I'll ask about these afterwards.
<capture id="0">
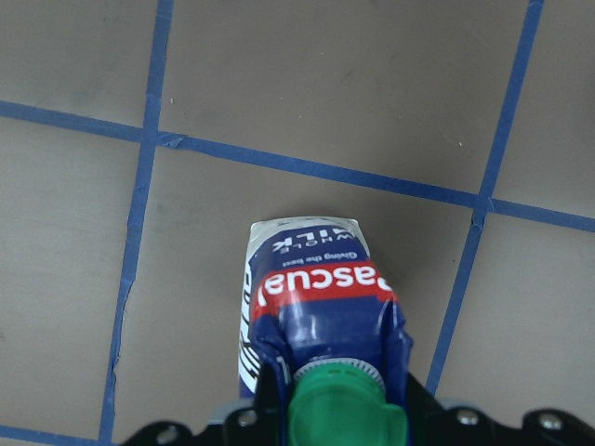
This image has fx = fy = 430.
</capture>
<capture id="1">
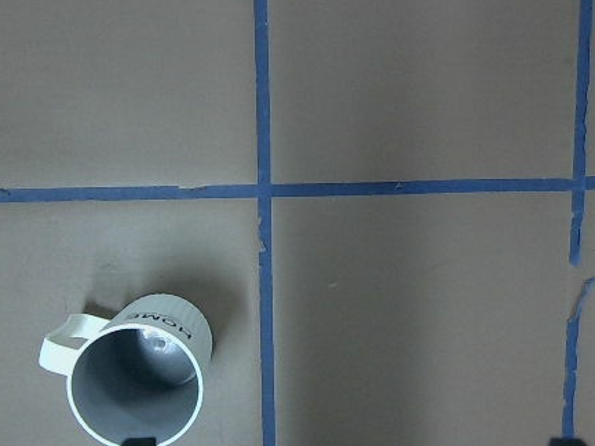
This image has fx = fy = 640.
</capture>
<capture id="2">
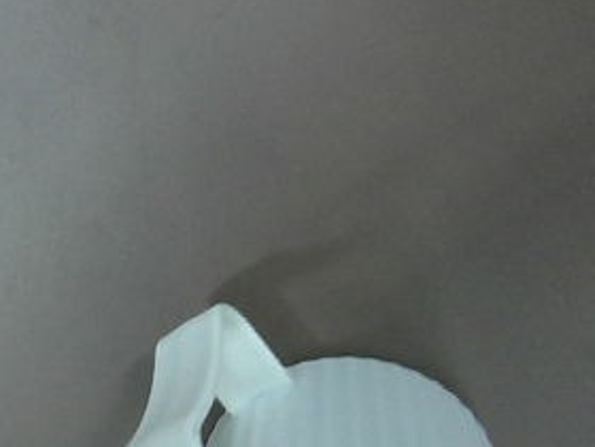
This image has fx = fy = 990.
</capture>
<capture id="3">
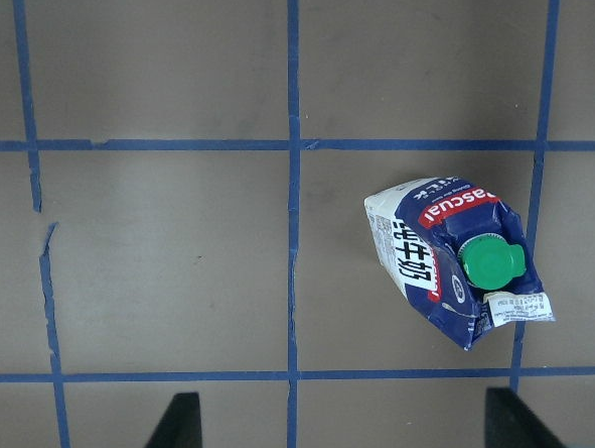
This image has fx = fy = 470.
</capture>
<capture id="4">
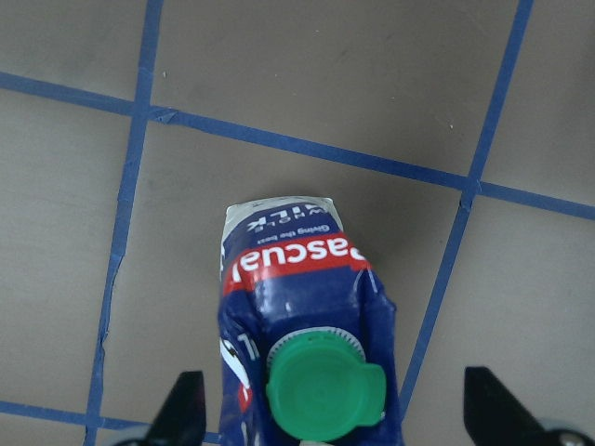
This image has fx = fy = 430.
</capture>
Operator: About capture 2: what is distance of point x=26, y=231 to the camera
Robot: 24.3 centimeters.
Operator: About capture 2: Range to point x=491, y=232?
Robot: 24.1 centimeters.
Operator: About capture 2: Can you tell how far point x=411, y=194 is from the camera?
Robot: 23.8 centimeters.
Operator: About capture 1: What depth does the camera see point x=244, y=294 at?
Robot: 49.1 centimeters.
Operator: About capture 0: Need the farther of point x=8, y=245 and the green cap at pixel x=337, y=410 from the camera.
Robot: Point x=8, y=245.
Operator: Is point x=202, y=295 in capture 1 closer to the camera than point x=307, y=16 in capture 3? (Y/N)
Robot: N.
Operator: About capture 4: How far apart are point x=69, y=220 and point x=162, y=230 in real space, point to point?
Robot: 6.2 centimeters.
